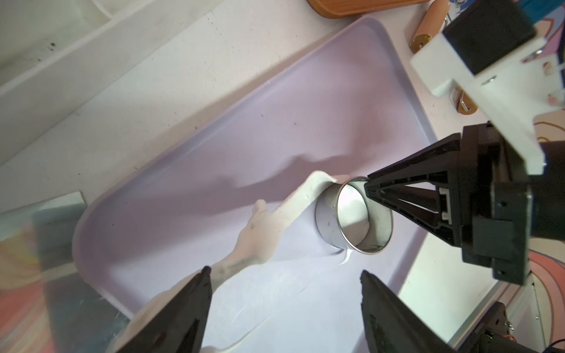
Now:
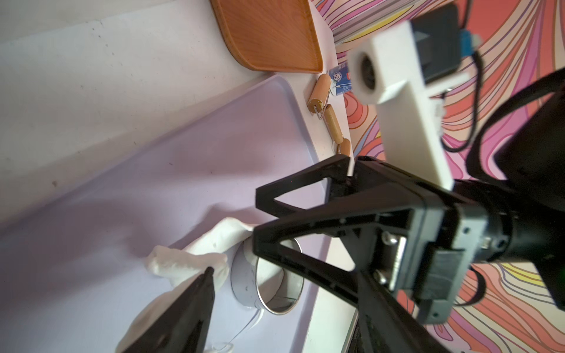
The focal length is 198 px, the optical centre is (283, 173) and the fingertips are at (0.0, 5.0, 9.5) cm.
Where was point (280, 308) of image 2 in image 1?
[368, 249]
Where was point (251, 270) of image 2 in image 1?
[332, 214]
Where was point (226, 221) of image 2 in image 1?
[315, 174]
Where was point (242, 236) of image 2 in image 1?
[324, 186]
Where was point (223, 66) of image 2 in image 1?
[304, 22]
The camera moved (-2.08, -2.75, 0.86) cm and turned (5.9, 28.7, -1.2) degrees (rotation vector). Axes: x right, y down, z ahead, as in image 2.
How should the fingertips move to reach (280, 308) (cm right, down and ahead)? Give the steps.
In image 1: (368, 249)
Lens distortion: small, but non-square pixels can throw off triangulation
Estimated depth: about 19.0 cm
Right of the camera: about -0.2 cm
Down from the camera: about 12.1 cm
Offset = (right, down, depth) - fingertips = (-0.2, 12.1, 19.0) - (0.0, 5.0, 9.5) = (-0.2, 7.1, 9.5) cm
Between the fingers? no
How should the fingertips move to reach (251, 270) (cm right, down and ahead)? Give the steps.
In image 1: (332, 214)
Lens distortion: small, but non-square pixels can throw off triangulation
Estimated depth: about 17.1 cm
Right of the camera: about -2.8 cm
Down from the camera: about 7.9 cm
Offset = (right, down, depth) - fingertips = (-2.8, 7.9, 17.1) - (0.0, 5.0, 9.5) = (-2.8, 2.9, 7.6) cm
Between the fingers? no
